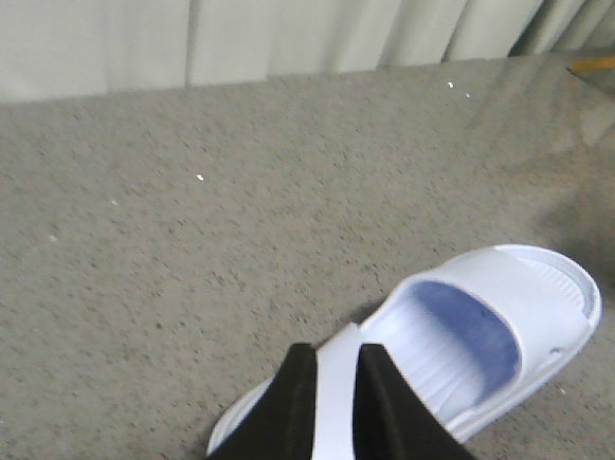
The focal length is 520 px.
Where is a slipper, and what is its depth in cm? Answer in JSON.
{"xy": [476, 330], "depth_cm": 34.0}
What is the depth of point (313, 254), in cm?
41.8
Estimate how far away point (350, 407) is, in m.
0.28
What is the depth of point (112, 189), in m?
0.39
